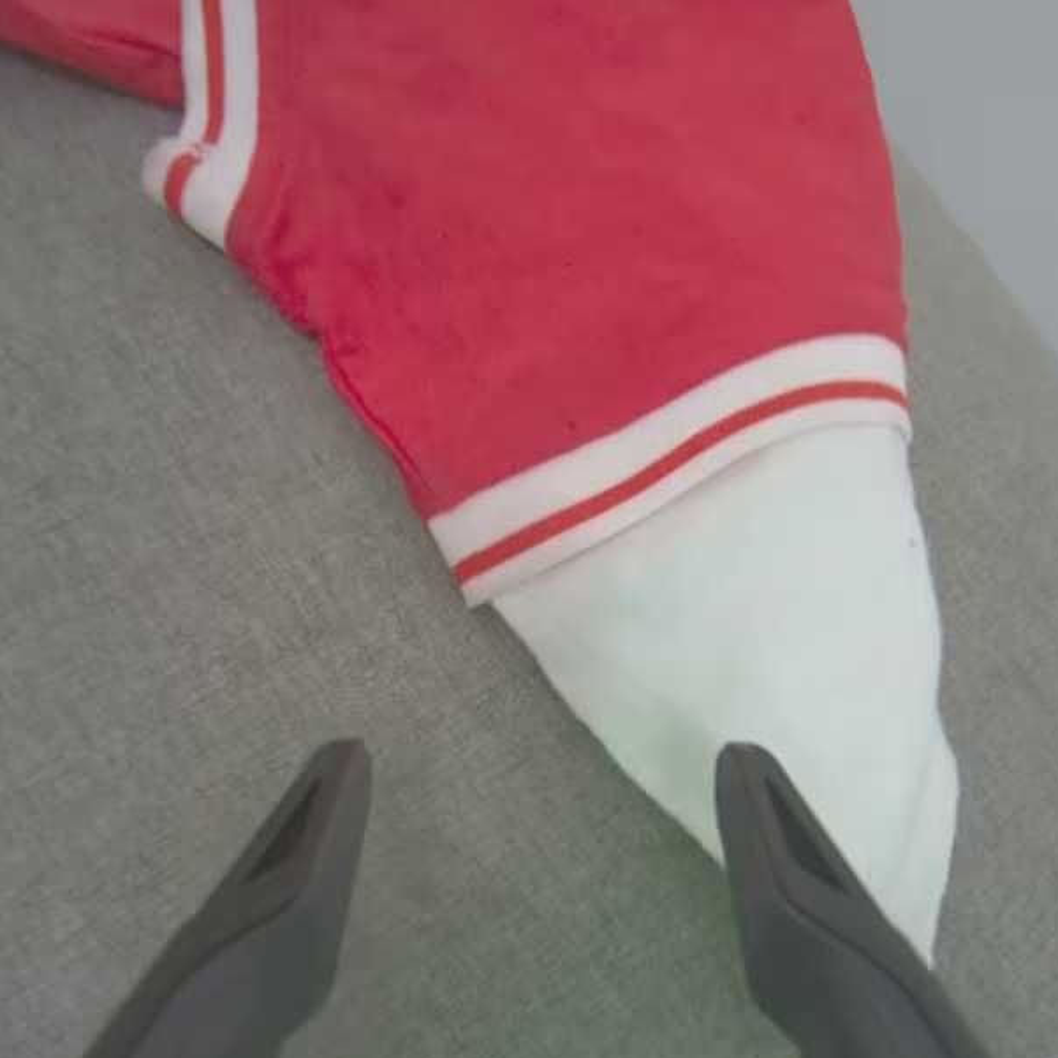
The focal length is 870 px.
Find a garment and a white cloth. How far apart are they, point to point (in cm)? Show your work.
Garment: pixel (537, 183), depth: about 15.6 cm
White cloth: pixel (740, 624), depth: about 14.4 cm
Difference across the image: about 8.6 cm
Depth difference = 15.6 - 14.4 = 1.2 cm
Total distance = sqrt(difference across the image^2 + depth difference^2) = sqrt(8.6^2 + 1.2^2) = 8.7 cm
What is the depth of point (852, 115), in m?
0.179
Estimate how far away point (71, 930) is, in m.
0.121
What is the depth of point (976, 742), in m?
0.181
